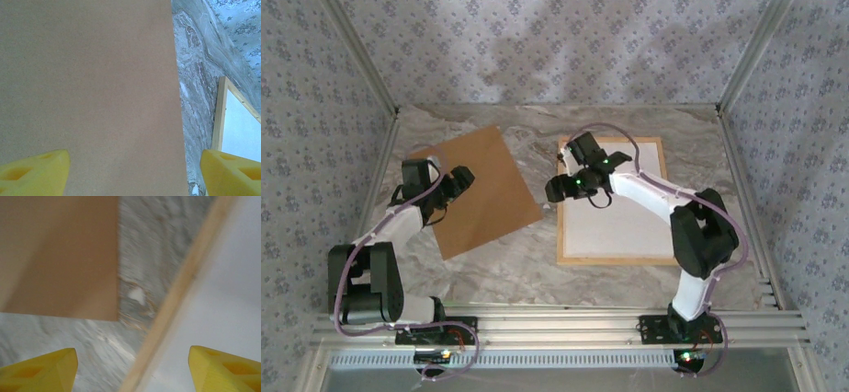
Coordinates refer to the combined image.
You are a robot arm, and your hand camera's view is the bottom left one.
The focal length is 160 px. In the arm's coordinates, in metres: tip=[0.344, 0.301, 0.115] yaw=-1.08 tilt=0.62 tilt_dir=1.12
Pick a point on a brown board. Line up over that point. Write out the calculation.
Brown board: pixel (57, 253)
Spot straight below the gripper: (162, 330)
Error right in the picture: about -0.155 m
Error up in the picture: about 0.106 m
Picture right, in the arm's axes = (cos(yaw), sin(yaw)) = (cos(-1.08), sin(-1.08)) = (0.471, -0.882)
Picture up, in the arm's axes = (-sin(yaw), cos(yaw)) = (0.882, 0.471)
Move = error right * picture right + error up * picture up = -0.155 * (0.471, -0.882) + 0.106 * (0.882, 0.471) = (0.020, 0.187) m
Goal = tip + move = (0.344, 0.301) + (0.020, 0.187) = (0.364, 0.488) m
Length of the move = sqrt(0.020^2 + 0.187^2) = 0.188 m
Lined up to begin with (within 0.02 m)? 0.188 >= 0.02, so no
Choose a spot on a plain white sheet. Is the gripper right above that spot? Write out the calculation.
Plain white sheet: pixel (232, 297)
Spot straight below the gripper: (162, 330)
Error right in the picture: about 0.068 m
Error up in the picture: about 0.033 m
Picture right, in the arm's axes = (cos(yaw), sin(yaw)) = (cos(-1.08), sin(-1.08)) = (0.471, -0.882)
Picture up, in the arm's axes = (-sin(yaw), cos(yaw)) = (0.882, 0.471)
Move = error right * picture right + error up * picture up = 0.068 * (0.471, -0.882) + 0.033 * (0.882, 0.471) = (0.061, -0.044) m
Goal = tip + move = (0.344, 0.301) + (0.061, -0.044) = (0.405, 0.257) m
Length of the move = sqrt(0.061^2 + (-0.044)^2) = 0.075 m
Lined up (within 0.02 m)? 0.075 >= 0.02, so no
